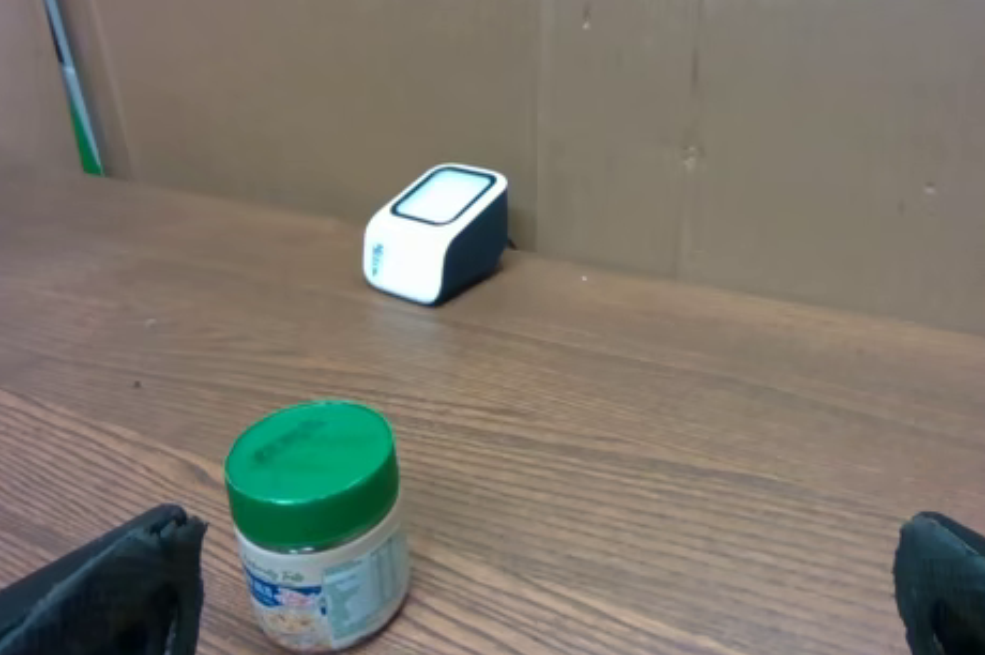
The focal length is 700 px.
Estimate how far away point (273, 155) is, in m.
0.832
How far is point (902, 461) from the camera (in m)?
0.410
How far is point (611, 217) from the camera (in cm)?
65.8
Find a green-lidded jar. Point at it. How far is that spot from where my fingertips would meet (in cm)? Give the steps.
Where the fingertips would meet: pixel (564, 545), depth ≈ 9.5 cm
Green-lidded jar: pixel (311, 474), depth ≈ 26.5 cm
Ahead = object depth - fingertip depth = 26.5 - 9.5 = 17.0 cm
Right of the fingertips ≈ -9.7 cm
Down from the fingertips ≈ 3.6 cm
Distance = √(ahead² + right² + down²) = √(17.0² + (-9.7)² + 3.6²) = 19.9 cm
